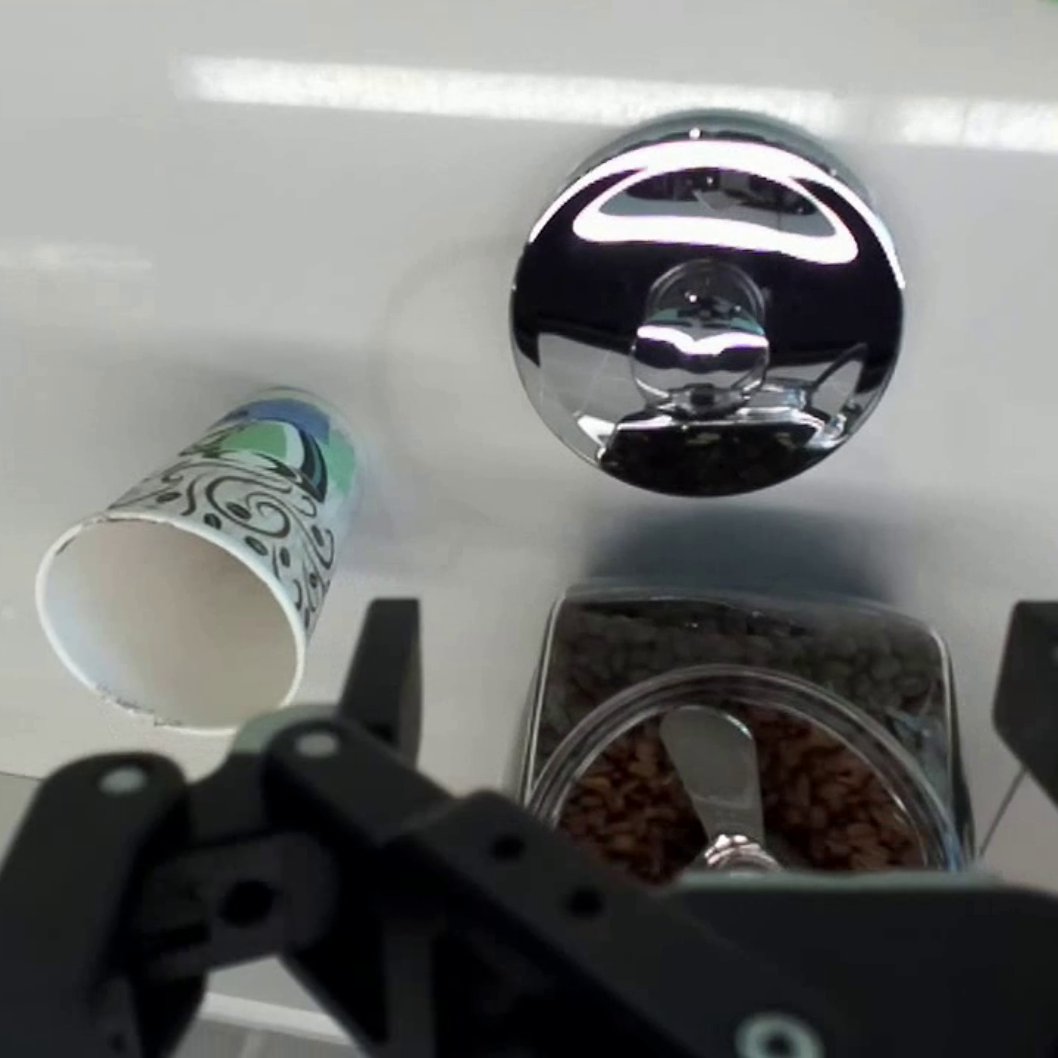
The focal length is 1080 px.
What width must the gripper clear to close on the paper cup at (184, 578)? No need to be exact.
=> 0.08 meters
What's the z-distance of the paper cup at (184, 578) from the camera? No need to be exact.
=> 0.39 meters
